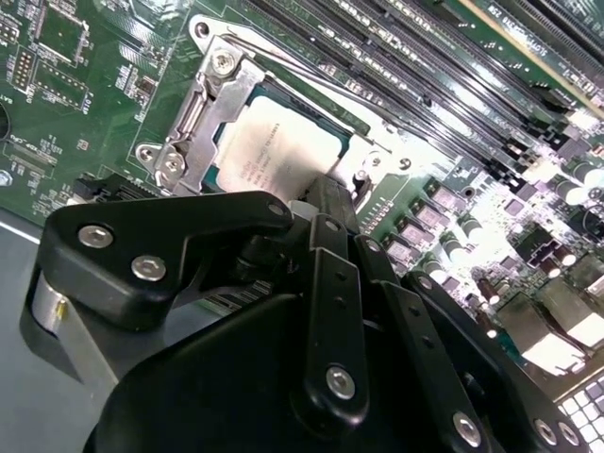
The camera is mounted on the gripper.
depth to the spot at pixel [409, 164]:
15.6 cm.
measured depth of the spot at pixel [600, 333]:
15.8 cm.
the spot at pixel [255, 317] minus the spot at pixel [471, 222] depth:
-9.0 cm.
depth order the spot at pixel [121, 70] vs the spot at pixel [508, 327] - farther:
The spot at pixel [508, 327].
